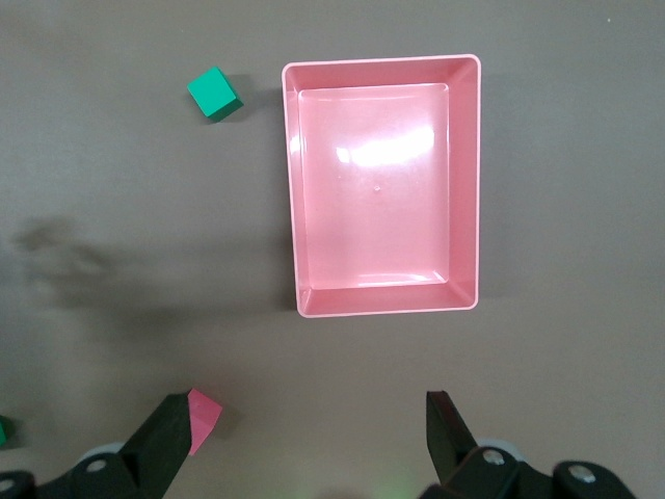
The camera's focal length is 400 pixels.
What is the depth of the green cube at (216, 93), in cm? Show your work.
Actual size ~ 5.2 cm
Edges: (198, 106), (230, 84)
Apparent size = sqrt((230 - 198)**2 + (106 - 84)**2) = 39 px
Depth = focal length * actual size / apparent size = 400 * 5.2 / 39 = 53.3 cm
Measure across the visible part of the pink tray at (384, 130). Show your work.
Actual size ~ 32.4 cm
Edges: (380, 60), (392, 312)
Apparent size = sqrt((392 - 380)**2 + (312 - 60)**2) = 252 px
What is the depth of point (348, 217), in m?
0.614
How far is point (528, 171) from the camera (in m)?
0.600
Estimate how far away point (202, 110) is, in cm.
58.3
